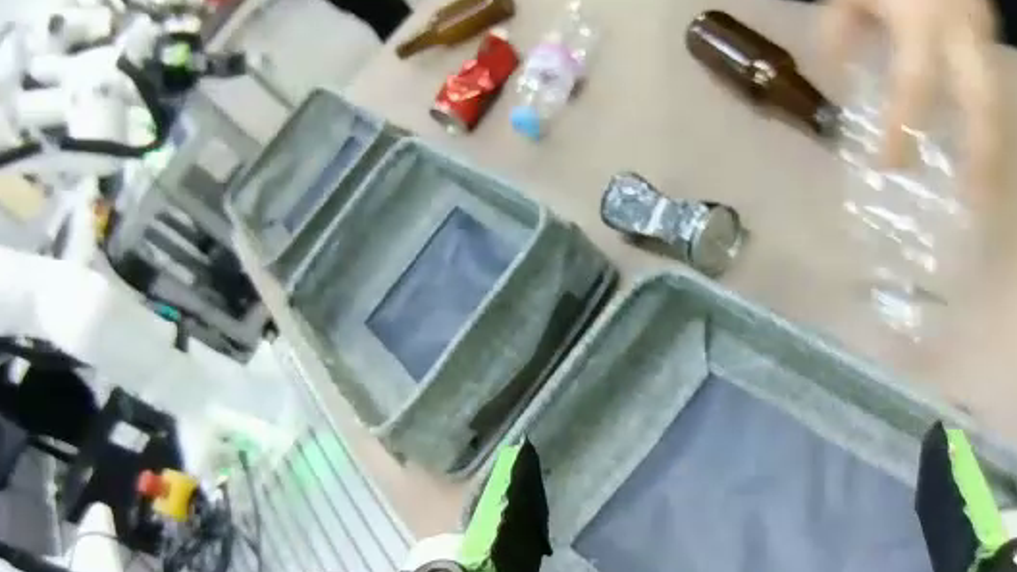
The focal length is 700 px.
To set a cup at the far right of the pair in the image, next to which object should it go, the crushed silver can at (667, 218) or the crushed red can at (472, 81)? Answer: The crushed silver can
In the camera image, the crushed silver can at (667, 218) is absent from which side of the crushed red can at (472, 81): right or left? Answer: Left
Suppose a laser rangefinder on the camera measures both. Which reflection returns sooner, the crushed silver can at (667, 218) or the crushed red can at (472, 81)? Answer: The crushed silver can
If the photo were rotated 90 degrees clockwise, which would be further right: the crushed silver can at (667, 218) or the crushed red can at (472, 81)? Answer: The crushed red can
